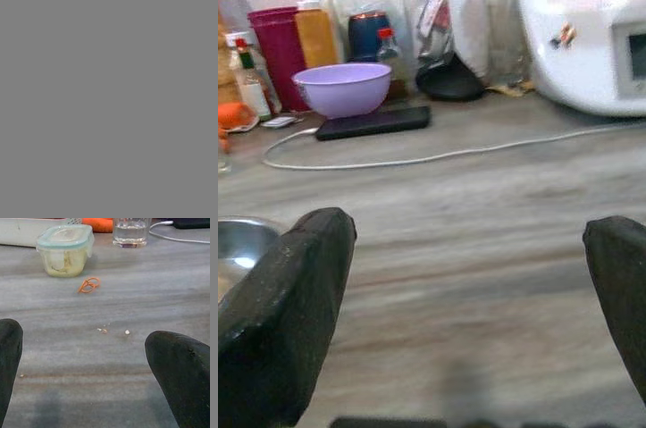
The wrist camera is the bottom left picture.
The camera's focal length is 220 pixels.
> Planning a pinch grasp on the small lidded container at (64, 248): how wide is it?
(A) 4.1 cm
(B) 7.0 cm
B
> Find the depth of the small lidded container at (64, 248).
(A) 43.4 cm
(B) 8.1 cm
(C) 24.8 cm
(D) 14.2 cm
C
